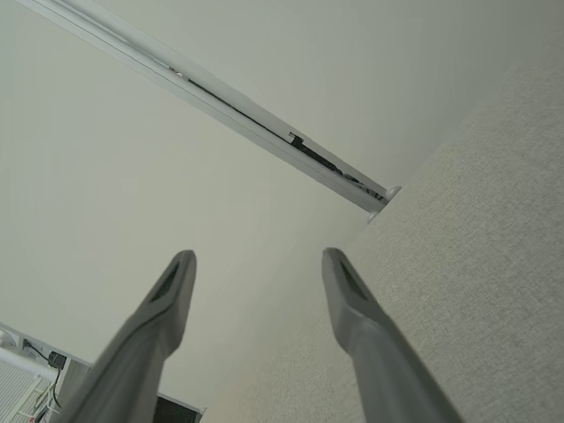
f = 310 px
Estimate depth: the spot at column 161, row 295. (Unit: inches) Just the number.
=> 3.3
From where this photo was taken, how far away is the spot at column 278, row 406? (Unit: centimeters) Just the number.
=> 37.9
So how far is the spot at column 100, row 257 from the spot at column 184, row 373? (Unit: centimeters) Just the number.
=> 50.7
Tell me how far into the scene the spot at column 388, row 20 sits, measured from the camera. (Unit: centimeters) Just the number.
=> 60.3
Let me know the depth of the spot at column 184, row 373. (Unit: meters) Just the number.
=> 1.029
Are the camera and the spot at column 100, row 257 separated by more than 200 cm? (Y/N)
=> N.
